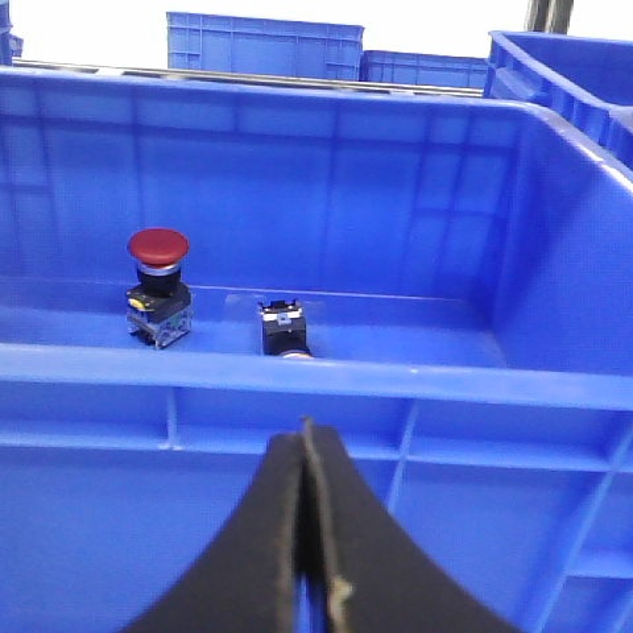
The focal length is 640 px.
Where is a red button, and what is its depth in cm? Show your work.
Pixel: (158, 247)
Edges: (128, 247), (187, 247)
Size in the image = 187 - 128 = 59 px
Physical size ≈ 3.6 cm
Depth = focal length * physical size / size in the image = 640 * 3.6 / 59 = 39.1 cm
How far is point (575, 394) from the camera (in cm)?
17.6
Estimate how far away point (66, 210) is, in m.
0.459
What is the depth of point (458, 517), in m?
0.210
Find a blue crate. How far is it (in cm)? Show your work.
Pixel: (206, 42)
Edges: (167, 40), (361, 53)
Size in the image = sqrt((361 - 167)^2 + (53 - 40)^2) = 194 px
Physical size ≈ 31.7 cm
Depth = focal length * physical size / size in the image = 640 * 31.7 / 194 = 104.6 cm
